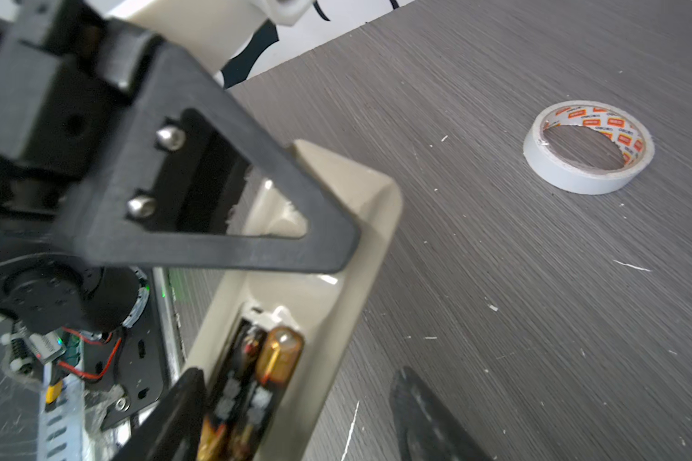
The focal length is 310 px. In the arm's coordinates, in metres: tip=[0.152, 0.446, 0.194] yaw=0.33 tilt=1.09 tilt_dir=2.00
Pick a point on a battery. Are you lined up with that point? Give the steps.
Battery: at (235, 376)
Spot straight below the gripper: (297, 383)
Error right in the picture ~ -0.021 m
Error up in the picture ~ 0.003 m
Picture right, in the arm's axes = (cos(yaw), sin(yaw)) = (cos(0.33), sin(0.33)) = (0.946, 0.324)
Picture up, in the arm's axes = (-sin(yaw), cos(yaw)) = (-0.324, 0.946)
Move = error right * picture right + error up * picture up = -0.021 * (0.946, 0.324) + 0.003 * (-0.324, 0.946) = (-0.021, -0.004) m
Goal = tip + move = (0.152, 0.446) + (-0.021, -0.004) = (0.131, 0.442) m
Distance to move = sqrt((-0.021)**2 + (-0.004)**2) = 0.021 m
Lined up (within 0.02 m)? 0.021 >= 0.02, so no
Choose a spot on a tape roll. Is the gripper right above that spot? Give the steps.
Tape roll: at (576, 178)
Spot straight below the gripper: (297, 383)
Error right in the picture ~ 0.228 m
Error up in the picture ~ 0.164 m
Picture right, in the arm's axes = (cos(yaw), sin(yaw)) = (cos(0.33), sin(0.33)) = (0.946, 0.324)
Picture up, in the arm's axes = (-sin(yaw), cos(yaw)) = (-0.324, 0.946)
Move = error right * picture right + error up * picture up = 0.228 * (0.946, 0.324) + 0.164 * (-0.324, 0.946) = (0.163, 0.229) m
Goal = tip + move = (0.152, 0.446) + (0.163, 0.229) = (0.315, 0.675) m
Distance to move = sqrt(0.163**2 + 0.229**2) = 0.281 m
Lined up (within 0.02 m)? 0.281 >= 0.02, so no
